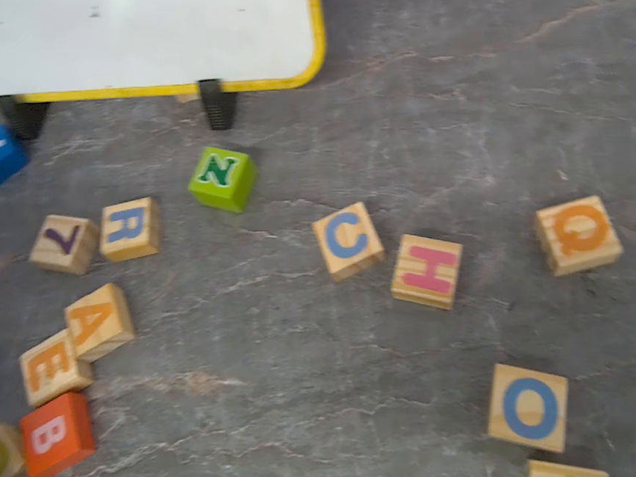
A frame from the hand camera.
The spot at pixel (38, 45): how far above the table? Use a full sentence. Relative to the table, the height of the spot at pixel (38, 45) is 2.1 inches.
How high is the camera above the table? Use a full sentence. The camera is 9.8 inches above the table.
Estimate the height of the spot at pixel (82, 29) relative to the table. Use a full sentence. Relative to the table, the height of the spot at pixel (82, 29) is 2.3 inches.
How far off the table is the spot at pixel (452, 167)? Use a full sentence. Measured up from the table, the spot at pixel (452, 167) is at 0.0 inches.
